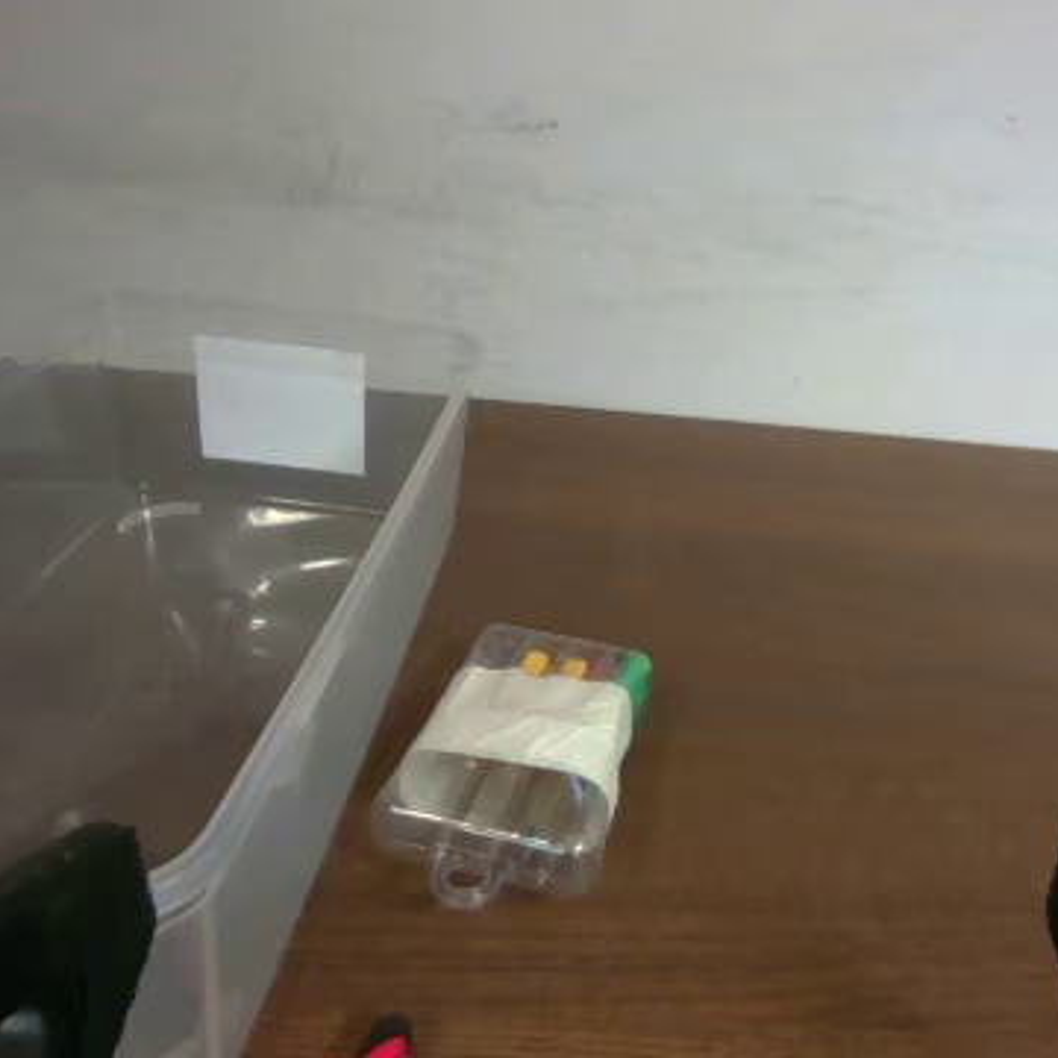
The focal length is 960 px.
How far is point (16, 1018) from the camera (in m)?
0.076
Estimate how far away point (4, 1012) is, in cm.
7.4
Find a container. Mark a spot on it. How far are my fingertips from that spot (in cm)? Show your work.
Where the fingertips would meet: at (600, 869), depth ≈ 9.5 cm
Container: at (498, 797), depth ≈ 32.3 cm
Ahead = object depth - fingertip depth = 32.3 - 9.5 = 22.8 cm
Right of the fingertips ≈ -3.7 cm
Down from the fingertips ≈ 5.6 cm
Total distance = √(ahead² + right² + down²) = √(22.8² + (-3.7)² + 5.6²) = 23.8 cm
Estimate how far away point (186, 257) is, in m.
0.588
